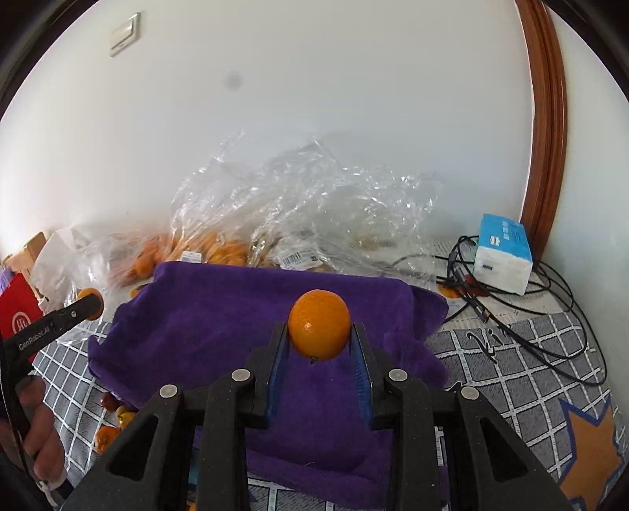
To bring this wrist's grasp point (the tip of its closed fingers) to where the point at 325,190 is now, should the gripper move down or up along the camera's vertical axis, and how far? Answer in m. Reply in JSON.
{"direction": "up", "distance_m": 0.141}

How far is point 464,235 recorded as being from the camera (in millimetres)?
398

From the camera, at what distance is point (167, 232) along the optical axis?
1.205 feet

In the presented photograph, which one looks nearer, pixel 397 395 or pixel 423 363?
pixel 397 395

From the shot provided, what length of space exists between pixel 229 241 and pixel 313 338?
0.970 ft

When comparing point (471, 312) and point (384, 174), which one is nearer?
point (471, 312)

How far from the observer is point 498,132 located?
29.0 cm

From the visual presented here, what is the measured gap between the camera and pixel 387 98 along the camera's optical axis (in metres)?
0.291

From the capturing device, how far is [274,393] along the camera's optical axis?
0.239ft

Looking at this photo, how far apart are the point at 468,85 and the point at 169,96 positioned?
20.03 inches

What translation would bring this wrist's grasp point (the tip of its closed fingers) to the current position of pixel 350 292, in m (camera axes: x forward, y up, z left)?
(0.137, 0.009, -0.033)

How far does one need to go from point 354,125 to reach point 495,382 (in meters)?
0.379

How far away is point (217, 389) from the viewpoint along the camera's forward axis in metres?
0.066

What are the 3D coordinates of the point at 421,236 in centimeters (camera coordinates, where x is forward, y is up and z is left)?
(32.2, 4.4, -14.5)

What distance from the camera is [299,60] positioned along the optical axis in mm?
264

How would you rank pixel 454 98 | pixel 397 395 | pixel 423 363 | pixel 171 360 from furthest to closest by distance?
1. pixel 454 98
2. pixel 171 360
3. pixel 423 363
4. pixel 397 395

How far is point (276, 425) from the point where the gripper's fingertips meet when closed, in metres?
0.107

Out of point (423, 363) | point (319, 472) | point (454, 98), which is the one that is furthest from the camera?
point (454, 98)

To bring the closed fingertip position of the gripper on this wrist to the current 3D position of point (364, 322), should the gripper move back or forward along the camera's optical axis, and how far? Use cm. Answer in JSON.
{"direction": "forward", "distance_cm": 12.2}

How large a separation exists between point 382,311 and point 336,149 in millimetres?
248

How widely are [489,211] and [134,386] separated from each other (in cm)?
61.2

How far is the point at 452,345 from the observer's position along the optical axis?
0.693ft

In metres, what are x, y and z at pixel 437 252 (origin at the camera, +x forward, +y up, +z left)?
(0.354, 0.024, -0.188)

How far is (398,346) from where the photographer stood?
0.194 m

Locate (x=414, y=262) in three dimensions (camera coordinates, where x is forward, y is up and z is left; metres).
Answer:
(0.315, 0.007, -0.130)

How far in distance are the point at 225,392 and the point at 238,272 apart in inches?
9.66

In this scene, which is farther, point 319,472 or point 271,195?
point 271,195
